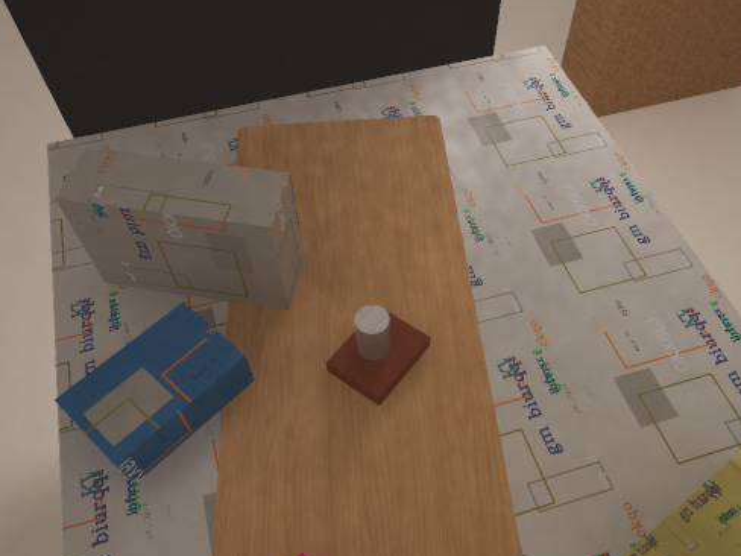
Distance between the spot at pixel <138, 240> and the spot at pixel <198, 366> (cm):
11.9 cm
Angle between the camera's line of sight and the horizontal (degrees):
52 degrees
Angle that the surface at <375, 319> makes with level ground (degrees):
0 degrees
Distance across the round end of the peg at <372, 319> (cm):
2.7 cm
